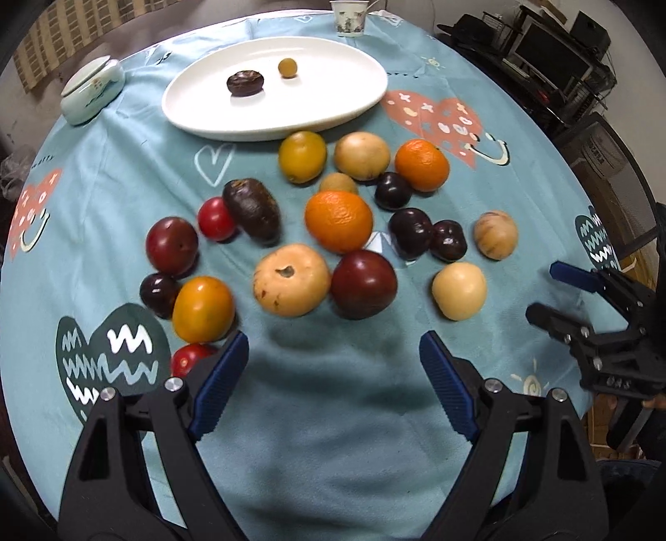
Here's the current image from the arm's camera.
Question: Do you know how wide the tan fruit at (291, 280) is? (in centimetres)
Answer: Around 4.5 centimetres.

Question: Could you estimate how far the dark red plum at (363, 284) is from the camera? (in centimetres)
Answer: Around 13.7 centimetres.

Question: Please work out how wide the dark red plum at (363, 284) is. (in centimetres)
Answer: Around 4.0 centimetres.

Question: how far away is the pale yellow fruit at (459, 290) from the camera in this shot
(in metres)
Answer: Around 0.147 metres.

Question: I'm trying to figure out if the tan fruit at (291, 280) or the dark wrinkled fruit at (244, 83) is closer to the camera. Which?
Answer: The tan fruit.

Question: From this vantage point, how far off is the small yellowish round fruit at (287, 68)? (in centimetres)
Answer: Around 23.8 centimetres.

